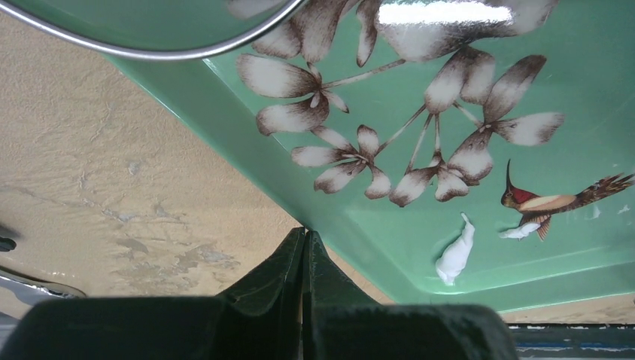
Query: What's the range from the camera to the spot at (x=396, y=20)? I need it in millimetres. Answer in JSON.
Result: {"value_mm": 92}
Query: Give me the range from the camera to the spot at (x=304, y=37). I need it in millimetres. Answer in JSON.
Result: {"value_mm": 97}
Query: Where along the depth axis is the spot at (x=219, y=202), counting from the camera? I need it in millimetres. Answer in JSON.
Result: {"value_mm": 168}
